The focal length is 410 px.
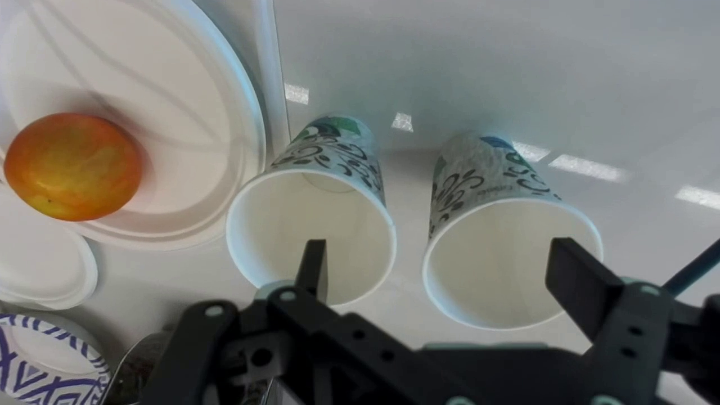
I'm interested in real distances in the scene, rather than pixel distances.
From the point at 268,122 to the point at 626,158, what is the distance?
245mm

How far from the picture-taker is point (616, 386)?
73 mm

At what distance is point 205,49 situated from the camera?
259 mm

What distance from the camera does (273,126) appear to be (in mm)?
291

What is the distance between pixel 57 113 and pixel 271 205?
6.50 inches

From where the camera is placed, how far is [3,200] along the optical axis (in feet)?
1.137

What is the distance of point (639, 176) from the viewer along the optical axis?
0.926ft

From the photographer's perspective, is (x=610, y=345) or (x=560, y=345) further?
(x=560, y=345)

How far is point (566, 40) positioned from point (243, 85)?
198mm

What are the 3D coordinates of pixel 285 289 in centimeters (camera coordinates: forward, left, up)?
(11.7, 2.2, -2.4)

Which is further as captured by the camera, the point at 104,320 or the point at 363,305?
the point at 104,320

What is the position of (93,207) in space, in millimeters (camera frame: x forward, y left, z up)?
(284, 185, -2)

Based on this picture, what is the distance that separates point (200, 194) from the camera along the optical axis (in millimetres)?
323

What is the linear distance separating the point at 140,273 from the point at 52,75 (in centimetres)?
18.3

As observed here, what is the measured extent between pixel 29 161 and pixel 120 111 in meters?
0.064

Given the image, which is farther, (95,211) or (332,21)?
(95,211)

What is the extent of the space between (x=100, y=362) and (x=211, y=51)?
1.152 feet

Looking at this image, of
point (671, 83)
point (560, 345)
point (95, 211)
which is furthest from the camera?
point (560, 345)

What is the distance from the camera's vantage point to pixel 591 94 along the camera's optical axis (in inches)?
10.11

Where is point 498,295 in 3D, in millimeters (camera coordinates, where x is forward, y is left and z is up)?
(230, -76, -50)

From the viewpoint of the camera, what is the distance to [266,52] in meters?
0.264

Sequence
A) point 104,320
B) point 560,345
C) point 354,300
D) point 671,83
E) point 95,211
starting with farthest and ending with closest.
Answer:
1. point 104,320
2. point 560,345
3. point 95,211
4. point 671,83
5. point 354,300

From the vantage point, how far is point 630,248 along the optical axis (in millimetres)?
315
